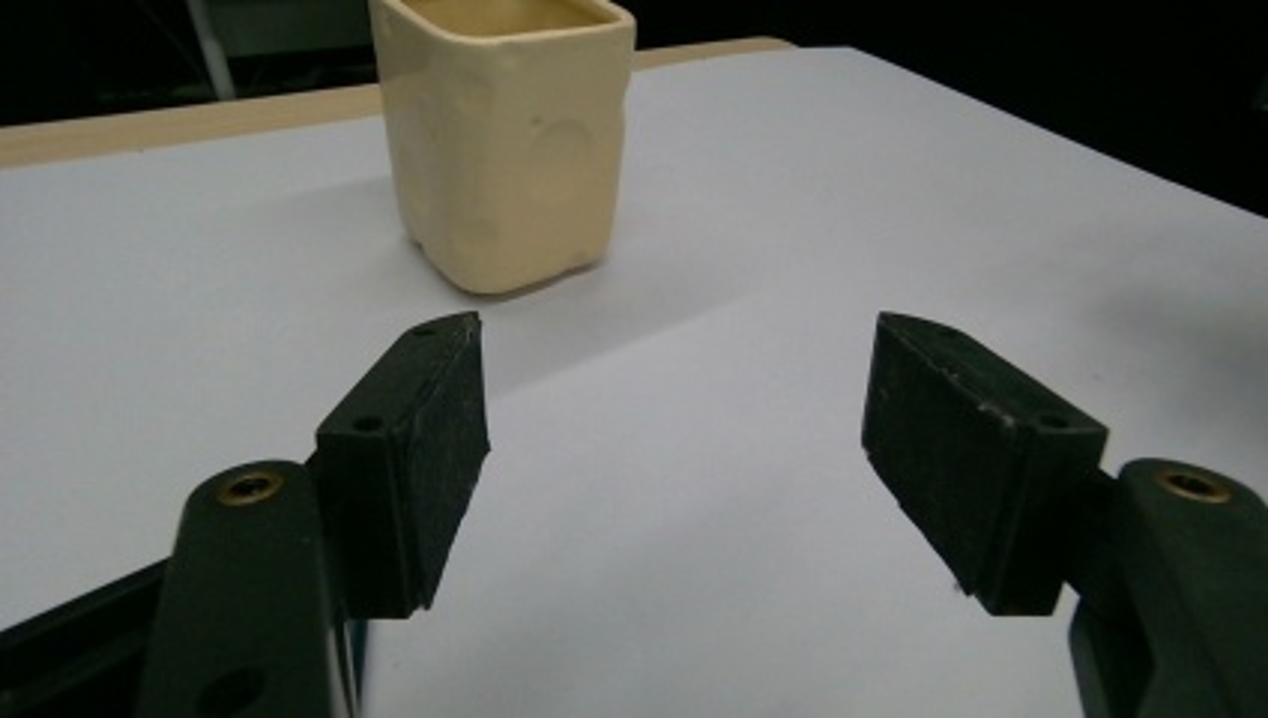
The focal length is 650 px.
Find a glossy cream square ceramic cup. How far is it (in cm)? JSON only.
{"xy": [503, 70], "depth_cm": 21.3}
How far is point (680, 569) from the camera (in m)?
0.196
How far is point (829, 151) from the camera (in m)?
0.443
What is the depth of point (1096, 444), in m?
0.070
